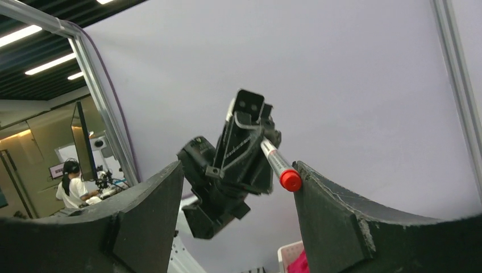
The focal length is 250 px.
Please say if the red marker is on the left or right of the tool. Right.
